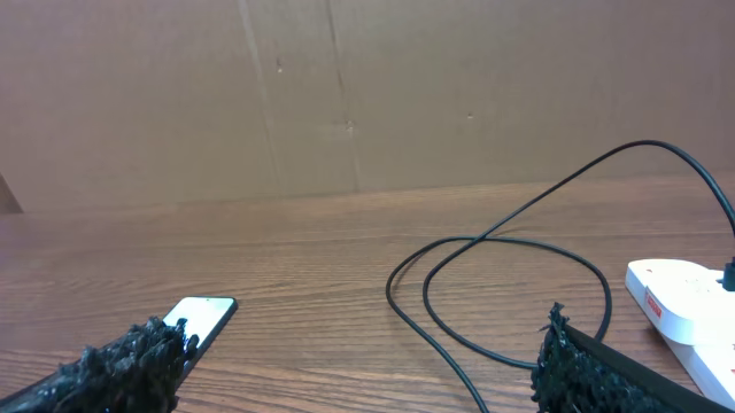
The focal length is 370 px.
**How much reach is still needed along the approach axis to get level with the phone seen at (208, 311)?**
0.248m

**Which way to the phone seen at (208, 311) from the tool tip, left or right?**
left

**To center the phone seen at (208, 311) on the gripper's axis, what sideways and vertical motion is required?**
left by 0.172m, then down by 0.204m

